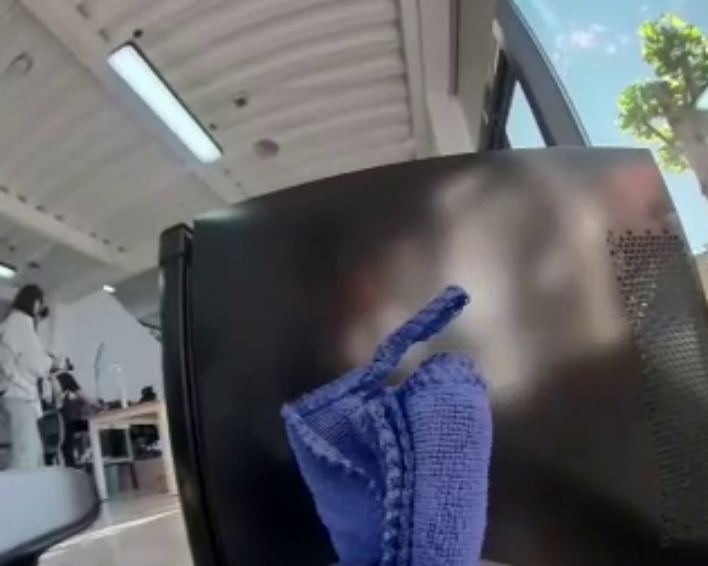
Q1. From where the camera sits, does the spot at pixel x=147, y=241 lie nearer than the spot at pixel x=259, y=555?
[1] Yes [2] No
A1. 2

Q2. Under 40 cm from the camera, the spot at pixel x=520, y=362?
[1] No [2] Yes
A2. 2

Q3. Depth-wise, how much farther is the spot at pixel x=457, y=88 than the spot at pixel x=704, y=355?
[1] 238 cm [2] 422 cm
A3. 1

